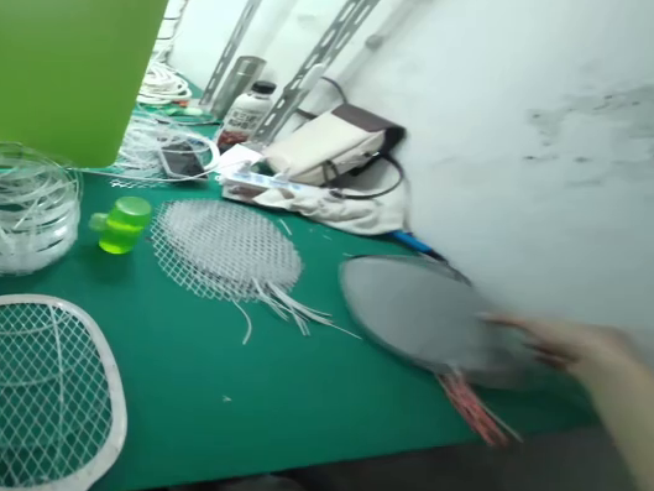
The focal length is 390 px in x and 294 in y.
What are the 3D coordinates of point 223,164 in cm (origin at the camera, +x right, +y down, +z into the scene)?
(-14.9, -19.6, 77.1)

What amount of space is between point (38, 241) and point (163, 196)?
28.3 centimetres

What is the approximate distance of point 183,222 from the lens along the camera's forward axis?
22.92 inches

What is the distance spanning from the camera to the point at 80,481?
11.03 inches

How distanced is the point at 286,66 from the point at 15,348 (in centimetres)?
97.0

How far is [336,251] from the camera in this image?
71.4 cm

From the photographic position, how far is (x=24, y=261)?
13.85 inches

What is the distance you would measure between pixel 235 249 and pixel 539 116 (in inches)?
16.65

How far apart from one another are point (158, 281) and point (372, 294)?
289 millimetres

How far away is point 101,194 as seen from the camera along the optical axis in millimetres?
569

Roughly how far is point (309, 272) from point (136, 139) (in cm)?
40.7

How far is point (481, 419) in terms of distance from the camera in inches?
22.69

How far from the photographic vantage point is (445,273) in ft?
2.578

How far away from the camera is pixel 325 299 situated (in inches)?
23.91

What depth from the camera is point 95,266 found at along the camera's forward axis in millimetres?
449

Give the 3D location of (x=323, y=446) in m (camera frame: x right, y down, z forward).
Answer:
(-0.005, 0.237, 0.441)

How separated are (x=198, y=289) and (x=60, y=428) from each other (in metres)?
0.256

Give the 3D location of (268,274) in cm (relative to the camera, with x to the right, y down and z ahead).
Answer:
(-6.0, 5.3, 59.0)
